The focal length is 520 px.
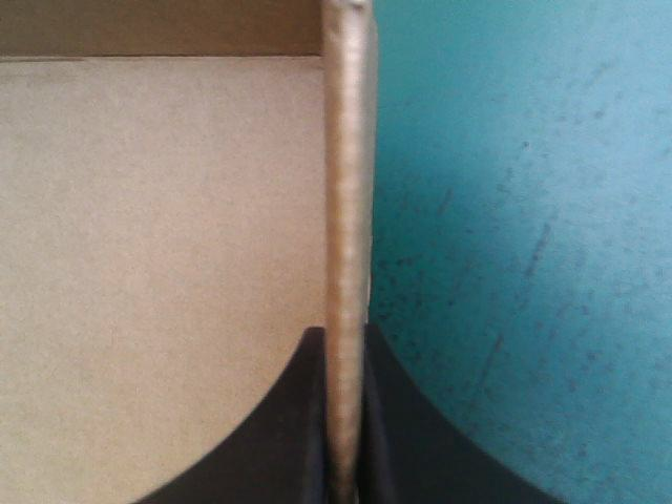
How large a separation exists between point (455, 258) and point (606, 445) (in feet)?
0.323

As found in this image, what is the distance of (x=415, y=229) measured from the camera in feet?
0.855

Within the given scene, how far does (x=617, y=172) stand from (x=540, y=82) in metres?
0.055

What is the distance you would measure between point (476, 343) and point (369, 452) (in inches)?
6.92

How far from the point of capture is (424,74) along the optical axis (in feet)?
0.882

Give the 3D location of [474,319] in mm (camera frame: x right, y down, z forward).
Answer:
(65, 43, 243)

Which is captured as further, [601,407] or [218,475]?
[601,407]

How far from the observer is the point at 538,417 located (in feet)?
0.746

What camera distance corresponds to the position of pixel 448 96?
0.860 ft

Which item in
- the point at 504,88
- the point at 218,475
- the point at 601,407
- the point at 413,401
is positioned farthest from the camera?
the point at 504,88

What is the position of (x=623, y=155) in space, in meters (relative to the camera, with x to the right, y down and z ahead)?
(0.125, -0.031, 0.227)

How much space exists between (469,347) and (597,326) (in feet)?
0.179

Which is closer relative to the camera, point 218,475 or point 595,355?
point 218,475

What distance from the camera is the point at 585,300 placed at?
0.741ft

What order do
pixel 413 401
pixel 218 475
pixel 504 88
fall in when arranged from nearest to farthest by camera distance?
pixel 218 475 → pixel 413 401 → pixel 504 88

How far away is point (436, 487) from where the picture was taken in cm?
6.2

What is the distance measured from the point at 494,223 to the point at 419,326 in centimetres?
6.1

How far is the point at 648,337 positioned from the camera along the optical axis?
21.5 cm

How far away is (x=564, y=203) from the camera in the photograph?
23.4 centimetres

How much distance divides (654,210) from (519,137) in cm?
6.5

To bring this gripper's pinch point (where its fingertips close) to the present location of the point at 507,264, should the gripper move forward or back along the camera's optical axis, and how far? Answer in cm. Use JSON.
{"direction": "forward", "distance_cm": 11.8}

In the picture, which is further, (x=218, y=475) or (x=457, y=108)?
(x=457, y=108)

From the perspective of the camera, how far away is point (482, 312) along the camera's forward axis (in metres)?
0.242

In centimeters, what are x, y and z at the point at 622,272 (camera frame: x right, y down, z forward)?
(12.1, 1.9, 22.1)

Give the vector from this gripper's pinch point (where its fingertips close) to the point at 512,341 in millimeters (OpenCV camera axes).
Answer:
(79, 19, 113)

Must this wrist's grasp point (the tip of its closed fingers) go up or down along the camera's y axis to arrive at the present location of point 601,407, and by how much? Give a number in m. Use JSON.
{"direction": "down", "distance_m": 0.043}

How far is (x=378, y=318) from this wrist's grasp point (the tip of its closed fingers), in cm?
14.2
